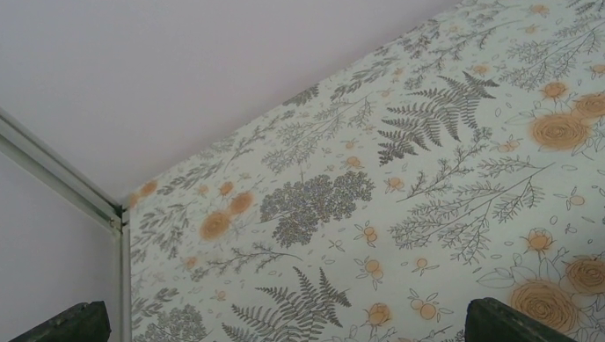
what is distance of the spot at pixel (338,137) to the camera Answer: 46.8 centimeters.
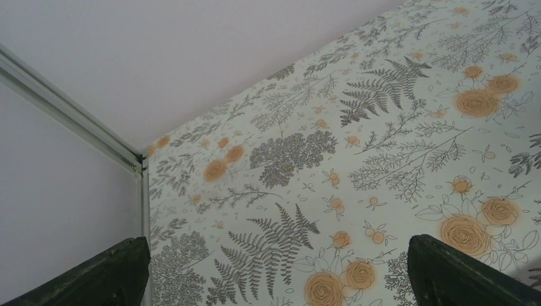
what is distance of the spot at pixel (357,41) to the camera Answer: 48.9 centimeters.
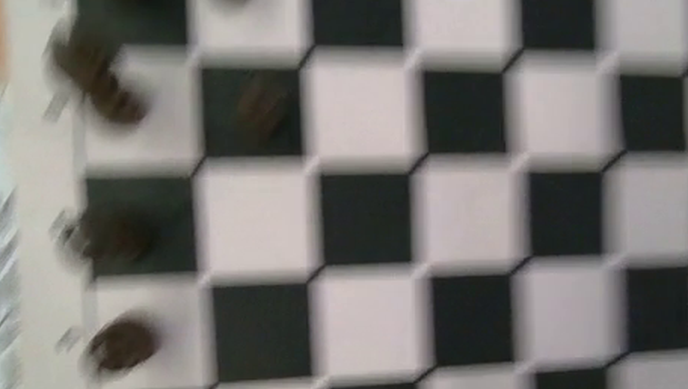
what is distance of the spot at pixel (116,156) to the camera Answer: 21.8 centimeters.
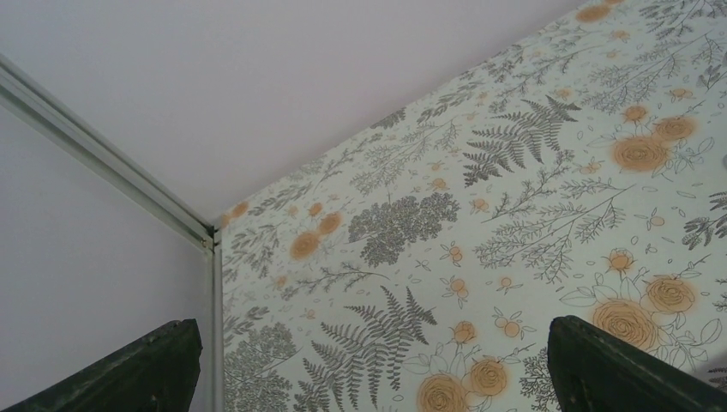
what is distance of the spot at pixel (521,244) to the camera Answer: 34.2 centimeters.
